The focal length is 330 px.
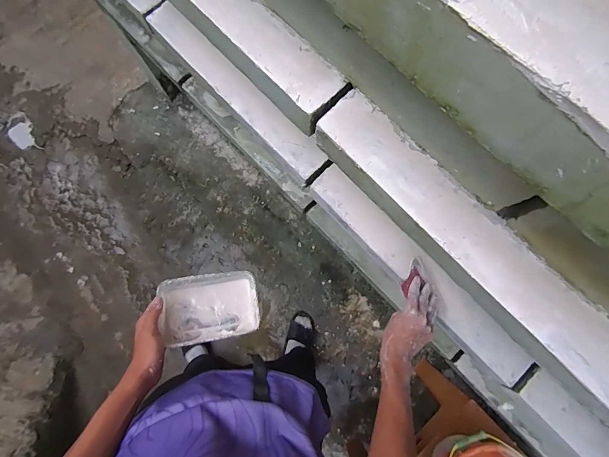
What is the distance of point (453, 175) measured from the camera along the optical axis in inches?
18.15

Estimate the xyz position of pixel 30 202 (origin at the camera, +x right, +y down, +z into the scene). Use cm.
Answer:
(-126.4, -12.1, 151.7)

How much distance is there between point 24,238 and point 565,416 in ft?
6.505

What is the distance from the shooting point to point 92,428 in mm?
440

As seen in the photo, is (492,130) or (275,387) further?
(275,387)

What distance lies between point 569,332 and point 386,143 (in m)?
0.348

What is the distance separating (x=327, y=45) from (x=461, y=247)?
34.3 centimetres

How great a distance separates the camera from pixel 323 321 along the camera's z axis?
144.8 cm

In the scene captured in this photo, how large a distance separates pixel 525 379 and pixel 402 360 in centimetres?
31.9

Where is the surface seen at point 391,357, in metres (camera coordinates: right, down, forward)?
(0.152, 0.224, 0.573)

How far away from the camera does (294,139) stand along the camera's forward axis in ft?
2.559

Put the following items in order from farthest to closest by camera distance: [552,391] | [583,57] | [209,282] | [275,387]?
[552,391]
[209,282]
[275,387]
[583,57]

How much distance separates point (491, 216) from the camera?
0.458 m

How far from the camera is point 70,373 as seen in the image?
1.295m

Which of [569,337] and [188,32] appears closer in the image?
[569,337]

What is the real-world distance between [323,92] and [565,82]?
13.87 inches

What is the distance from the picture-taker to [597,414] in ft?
1.481

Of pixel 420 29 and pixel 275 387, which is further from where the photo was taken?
pixel 275 387

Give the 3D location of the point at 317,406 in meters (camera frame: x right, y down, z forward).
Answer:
(0.021, 0.284, 0.524)

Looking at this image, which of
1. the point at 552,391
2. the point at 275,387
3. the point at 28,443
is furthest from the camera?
the point at 28,443

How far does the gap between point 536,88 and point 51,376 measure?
169.4cm

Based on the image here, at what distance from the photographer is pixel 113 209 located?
1.553 meters

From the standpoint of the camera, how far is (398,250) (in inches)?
28.69
